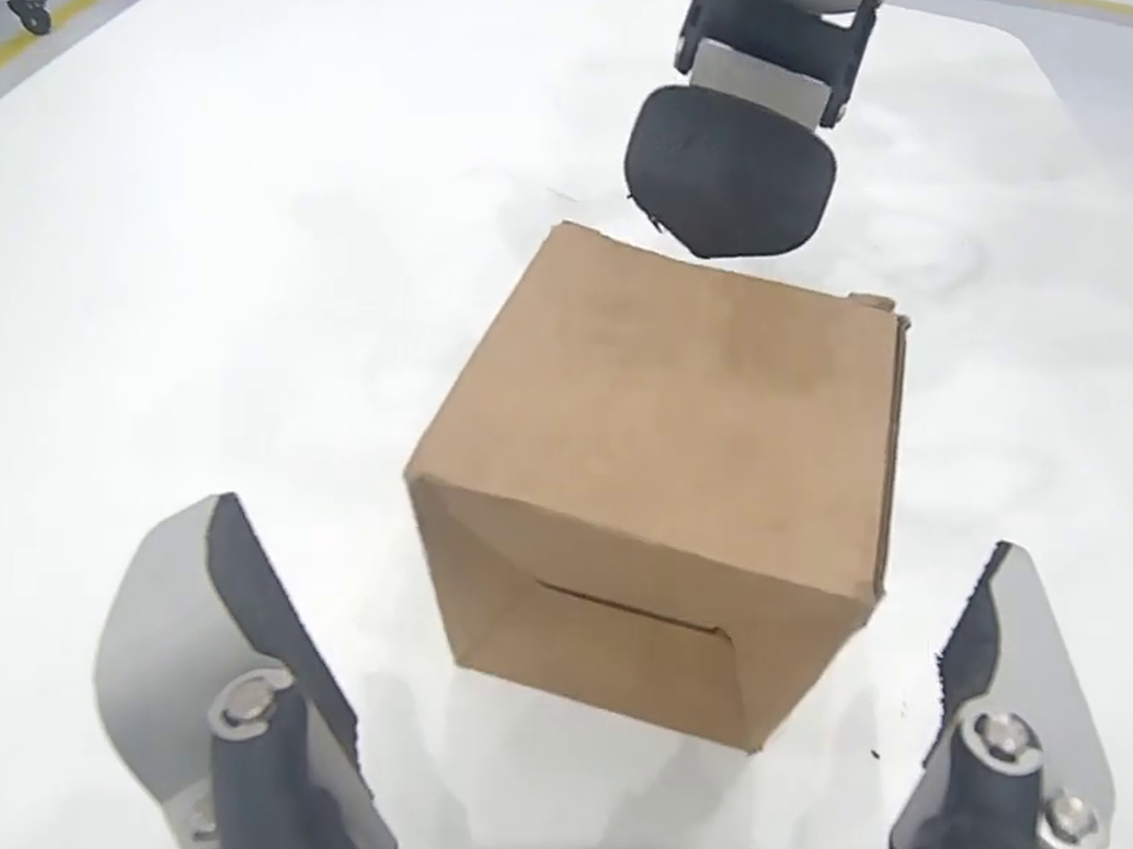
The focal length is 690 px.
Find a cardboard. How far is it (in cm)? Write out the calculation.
Pixel: (648, 480)
Edges: (427, 431), (885, 541)
Apparent size = sqrt((885 - 427)^2 + (541 - 431)^2) = 471 px
True size ≈ 8.0 cm
Depth = focal length * true size / apparent size = 690 * 8.0 / 471 = 11.7 cm
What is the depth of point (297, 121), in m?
0.326
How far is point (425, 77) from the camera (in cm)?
36.3
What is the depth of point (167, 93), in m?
0.334
